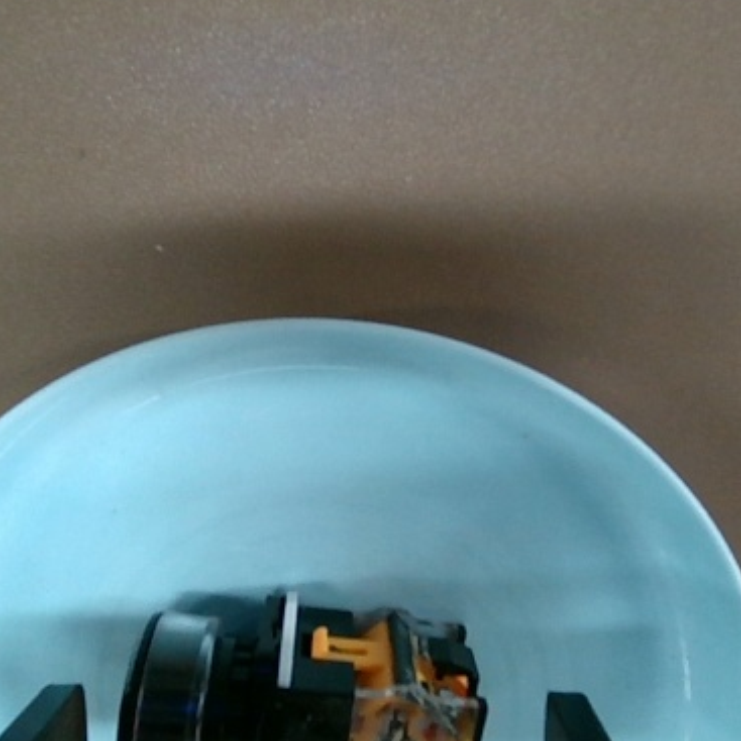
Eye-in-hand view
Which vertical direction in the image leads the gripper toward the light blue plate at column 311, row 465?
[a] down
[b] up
[b]
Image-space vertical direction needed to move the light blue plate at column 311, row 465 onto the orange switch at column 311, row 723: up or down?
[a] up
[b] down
[b]
